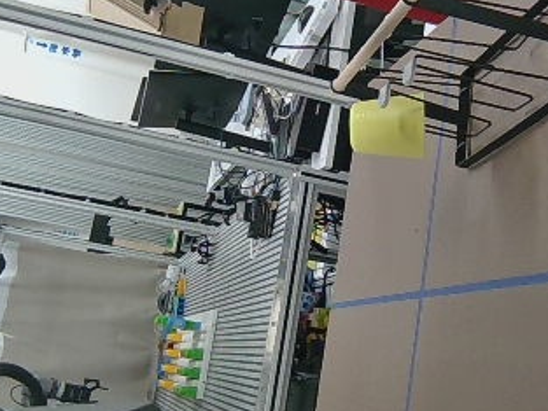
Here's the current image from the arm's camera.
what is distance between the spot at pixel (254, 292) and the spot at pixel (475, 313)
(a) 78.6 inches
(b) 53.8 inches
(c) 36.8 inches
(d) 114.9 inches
(b) 53.8 inches
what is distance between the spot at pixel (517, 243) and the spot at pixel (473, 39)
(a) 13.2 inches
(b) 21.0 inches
(a) 13.2 inches
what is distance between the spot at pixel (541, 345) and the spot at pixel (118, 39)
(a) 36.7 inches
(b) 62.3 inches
(a) 36.7 inches
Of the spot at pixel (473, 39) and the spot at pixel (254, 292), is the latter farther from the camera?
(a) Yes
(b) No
(a) Yes
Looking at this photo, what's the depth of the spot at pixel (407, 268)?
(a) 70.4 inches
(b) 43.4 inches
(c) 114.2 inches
(b) 43.4 inches
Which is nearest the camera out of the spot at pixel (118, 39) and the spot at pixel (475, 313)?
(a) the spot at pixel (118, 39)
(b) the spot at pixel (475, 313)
(b) the spot at pixel (475, 313)
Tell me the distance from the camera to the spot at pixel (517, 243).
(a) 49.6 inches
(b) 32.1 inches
(b) 32.1 inches
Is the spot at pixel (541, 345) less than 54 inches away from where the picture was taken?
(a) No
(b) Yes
(b) Yes
